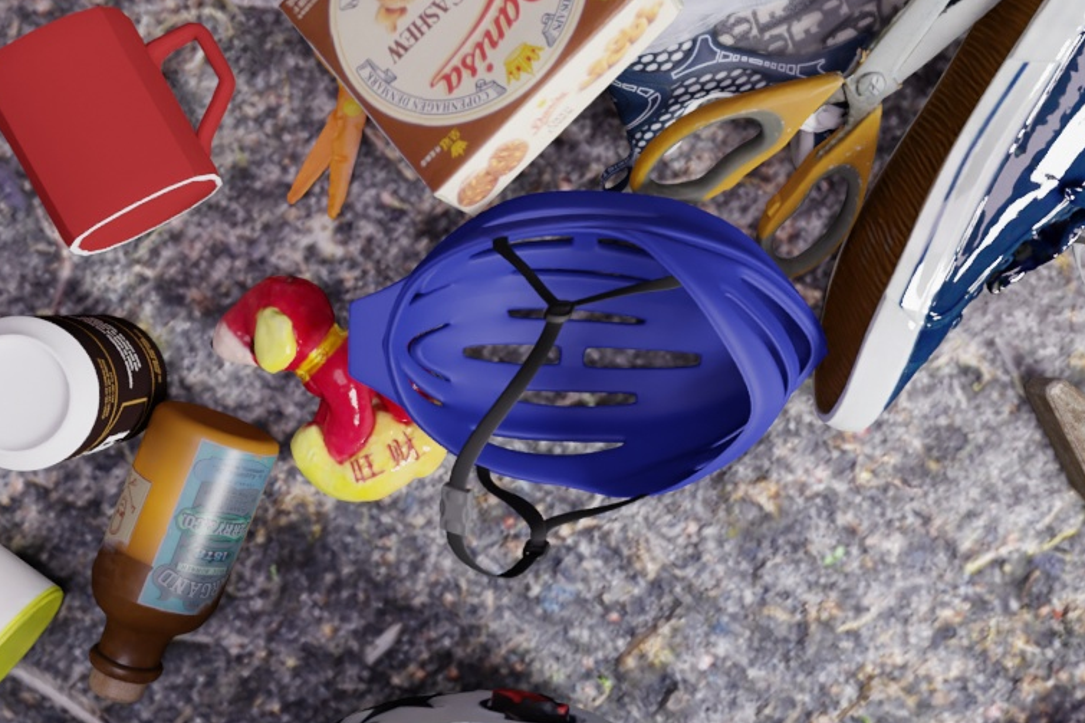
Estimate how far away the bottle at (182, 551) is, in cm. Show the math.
Endpoints: (223, 412), (108, 700)
Real span ~ 16.5 cm
Apparent span = sqrt((223 - 108)**2 + (700 - 412)**2) = 310 px
Focal length ~ 1320 px
Depth = focal length * real span / apparent span = 1320 * 16.5 / 310 = 70.3 cm
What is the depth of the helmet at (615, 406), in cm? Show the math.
Endpoints: (443, 530), (814, 315)
Real span ~ 20.3 cm
Apparent span = sqrt((814 - 443)**2 + (530 - 315)**2) = 429 px
Depth = focal length * real span / apparent span = 1320 * 20.3 / 429 = 62.5 cm
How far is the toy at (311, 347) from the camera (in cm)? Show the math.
Endpoints: (245, 292), (397, 490)
Real span ~ 13.4 cm
Apparent span = sqrt((397 - 245)**2 + (490 - 292)**2) = 250 px
Depth = focal length * real span / apparent span = 1320 * 13.4 / 250 = 70.8 cm
